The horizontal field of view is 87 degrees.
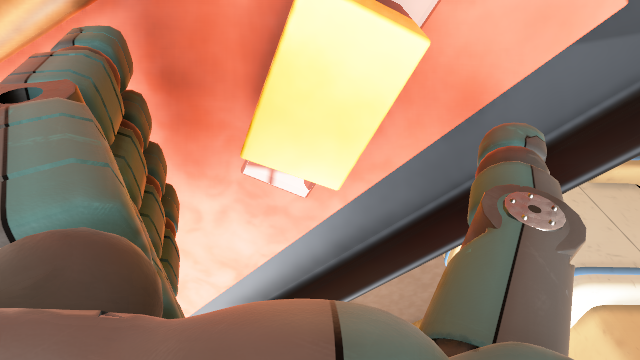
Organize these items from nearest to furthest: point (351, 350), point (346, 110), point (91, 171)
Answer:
1. point (351, 350)
2. point (91, 171)
3. point (346, 110)

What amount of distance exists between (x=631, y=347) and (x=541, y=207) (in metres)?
0.489

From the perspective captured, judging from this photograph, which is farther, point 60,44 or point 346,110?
point 346,110

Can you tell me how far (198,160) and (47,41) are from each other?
100 mm

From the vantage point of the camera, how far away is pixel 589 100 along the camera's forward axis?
0.209 metres

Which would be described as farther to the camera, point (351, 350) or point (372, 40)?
point (372, 40)

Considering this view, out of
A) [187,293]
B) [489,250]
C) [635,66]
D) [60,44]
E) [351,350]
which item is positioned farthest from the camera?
[187,293]

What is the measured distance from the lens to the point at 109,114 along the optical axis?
0.108 metres

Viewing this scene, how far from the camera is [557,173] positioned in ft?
0.689

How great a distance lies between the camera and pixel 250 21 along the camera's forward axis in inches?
6.80

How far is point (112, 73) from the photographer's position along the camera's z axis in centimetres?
11.7

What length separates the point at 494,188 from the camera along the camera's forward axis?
121mm

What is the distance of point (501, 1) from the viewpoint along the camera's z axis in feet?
0.548

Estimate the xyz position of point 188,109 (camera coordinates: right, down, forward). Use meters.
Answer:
(-0.080, -0.043, 0.204)

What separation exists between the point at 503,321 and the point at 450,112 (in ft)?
0.494

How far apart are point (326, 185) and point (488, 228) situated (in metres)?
0.094

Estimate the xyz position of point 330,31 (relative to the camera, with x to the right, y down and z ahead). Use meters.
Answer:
(0.004, -0.060, 0.136)

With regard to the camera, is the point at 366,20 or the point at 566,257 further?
the point at 366,20

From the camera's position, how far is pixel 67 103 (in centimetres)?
8.0

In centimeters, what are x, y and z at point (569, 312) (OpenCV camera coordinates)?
(6.7, 3.6, 9.0)

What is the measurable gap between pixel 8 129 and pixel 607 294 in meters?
0.611

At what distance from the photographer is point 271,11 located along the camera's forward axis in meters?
0.170
